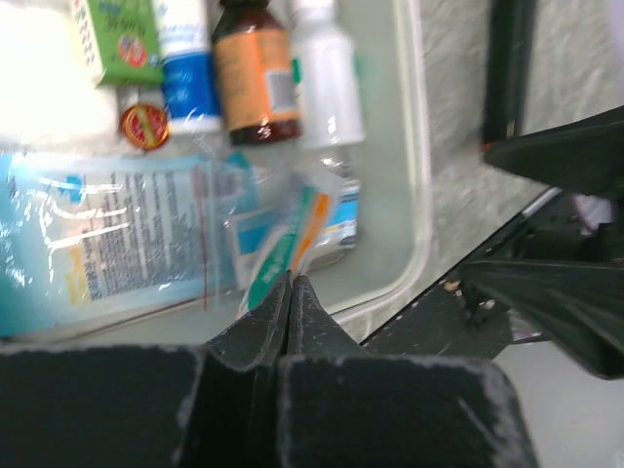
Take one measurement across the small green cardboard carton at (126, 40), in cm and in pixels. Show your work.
True size ≈ 3.7 cm
Edge pixels: (82, 47), (157, 36)
Apparent size = √((157 - 82)² + (47 - 36)²) = 76 px
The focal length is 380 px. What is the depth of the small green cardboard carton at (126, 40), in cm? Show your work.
Depth = focal length · true size / apparent size = 380 · 3.7 / 76 = 18.5 cm
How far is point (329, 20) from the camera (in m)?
0.23
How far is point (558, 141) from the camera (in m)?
0.19
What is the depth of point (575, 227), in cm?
44.8
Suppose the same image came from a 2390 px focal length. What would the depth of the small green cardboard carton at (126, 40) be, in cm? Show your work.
Depth = focal length · true size / apparent size = 2390 · 3.7 / 76 = 116.4 cm
